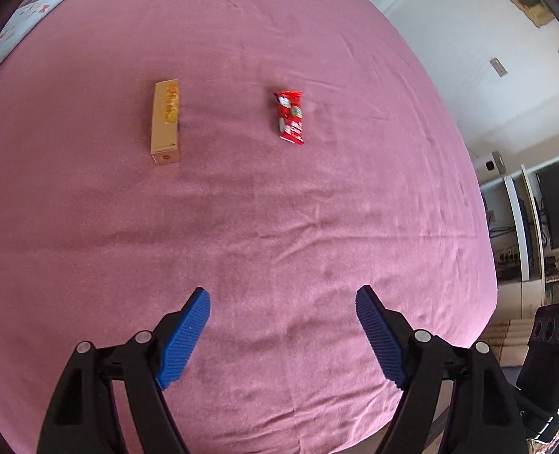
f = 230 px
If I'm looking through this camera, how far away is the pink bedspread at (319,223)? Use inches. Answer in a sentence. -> That's 12.9 in.
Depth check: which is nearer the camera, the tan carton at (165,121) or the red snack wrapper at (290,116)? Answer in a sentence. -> The tan carton is closest.
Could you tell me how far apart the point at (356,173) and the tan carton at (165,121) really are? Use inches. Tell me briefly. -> roughly 12.1 in
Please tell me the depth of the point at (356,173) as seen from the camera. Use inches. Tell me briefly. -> Close to 14.9 in.
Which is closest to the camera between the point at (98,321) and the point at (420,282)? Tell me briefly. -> The point at (98,321), it seems.
